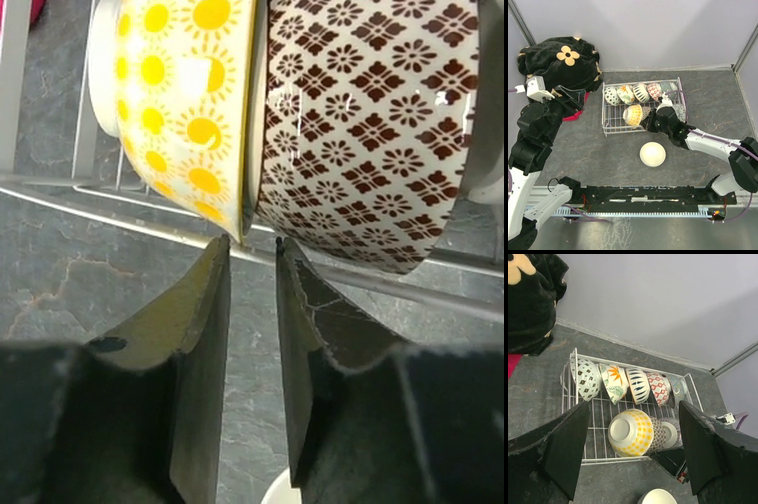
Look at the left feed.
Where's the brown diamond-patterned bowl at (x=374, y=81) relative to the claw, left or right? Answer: right
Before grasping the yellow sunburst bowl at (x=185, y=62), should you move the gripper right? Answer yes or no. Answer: no
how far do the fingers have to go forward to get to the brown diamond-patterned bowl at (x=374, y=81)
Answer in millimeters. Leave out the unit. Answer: 7
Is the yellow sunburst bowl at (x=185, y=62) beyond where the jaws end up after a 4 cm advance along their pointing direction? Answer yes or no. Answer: no
